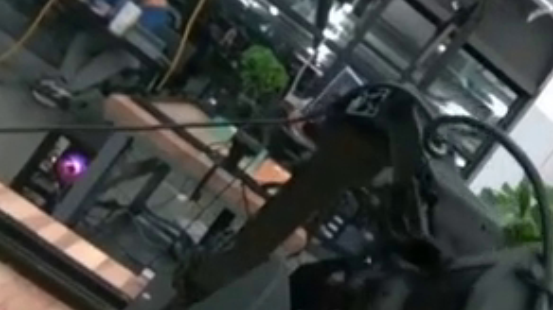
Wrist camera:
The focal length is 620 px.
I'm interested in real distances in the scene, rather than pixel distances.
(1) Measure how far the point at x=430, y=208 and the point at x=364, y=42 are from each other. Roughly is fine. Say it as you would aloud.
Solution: fourteen feet
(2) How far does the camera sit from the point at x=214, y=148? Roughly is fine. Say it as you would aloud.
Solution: seven feet
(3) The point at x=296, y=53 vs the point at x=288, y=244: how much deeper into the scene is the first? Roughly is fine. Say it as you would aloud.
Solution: twelve feet
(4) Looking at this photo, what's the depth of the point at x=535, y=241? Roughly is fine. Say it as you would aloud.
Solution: two feet
